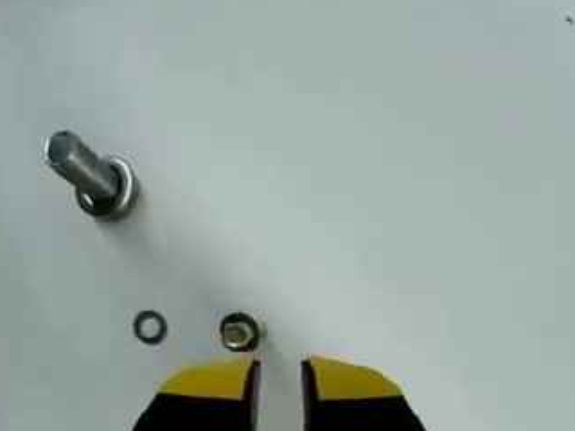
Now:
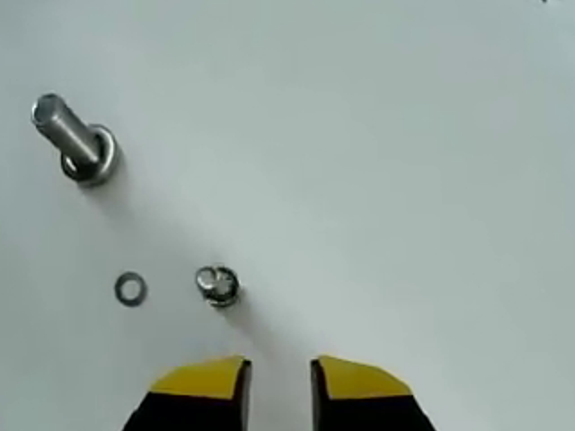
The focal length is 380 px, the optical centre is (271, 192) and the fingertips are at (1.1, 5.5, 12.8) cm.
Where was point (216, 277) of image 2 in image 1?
[242, 333]
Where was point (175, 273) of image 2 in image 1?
[196, 311]
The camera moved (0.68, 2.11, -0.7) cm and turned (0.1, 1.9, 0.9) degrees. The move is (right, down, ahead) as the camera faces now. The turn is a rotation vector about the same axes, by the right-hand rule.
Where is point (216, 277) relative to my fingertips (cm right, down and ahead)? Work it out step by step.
Same point in image 1: (242, 333)
Lens distortion: too large to triangulate
Depth by eye ≈ 13.9 cm
Right of the camera = (x - centre x) * depth / focal length = (216 - 271) * 13.9 / 380 = -2.0 cm
Down from the camera = (y - centre y) * depth / focal length = (277 - 192) * 13.9 / 380 = 3.1 cm
From the fingertips = (right, down, depth) - fingertips = (-2.0, 3.1, 13.9) - (1.1, 5.5, 12.8) = (-3.1, -2.4, 1.1) cm
Between the fingers? no
